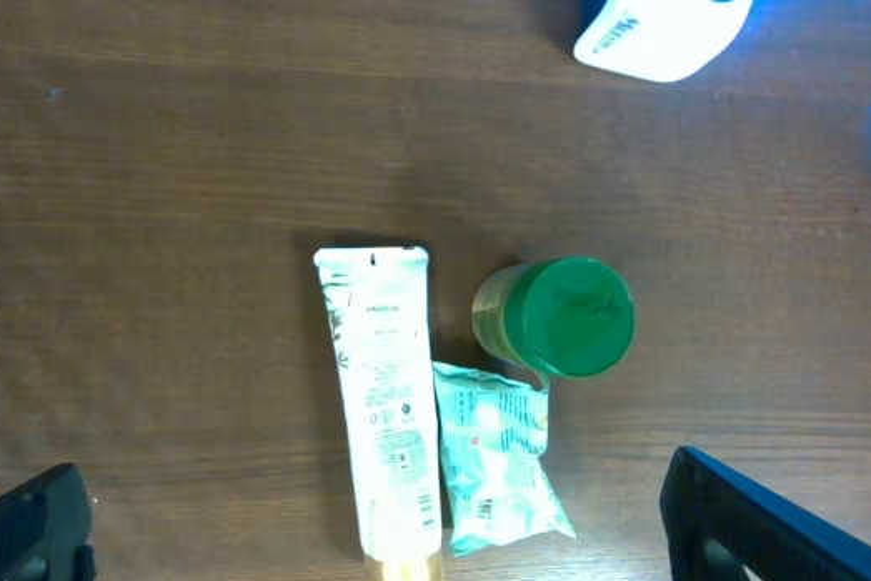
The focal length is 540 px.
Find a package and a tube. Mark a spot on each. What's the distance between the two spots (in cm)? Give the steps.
Package: at (492, 408), depth ≈ 33.3 cm
Tube: at (373, 277), depth ≈ 34.1 cm
Offset in the image plane ≈ 10.9 cm
Depth offset = 34.1 - 33.3 = 0.8 cm
Distance = sqrt(offset in the image plane^2 + depth offset^2) = sqrt(10.9^2 + 0.8^2) = 10.9 cm
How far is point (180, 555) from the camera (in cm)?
34.0
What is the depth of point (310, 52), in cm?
35.9
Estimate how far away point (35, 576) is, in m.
0.083
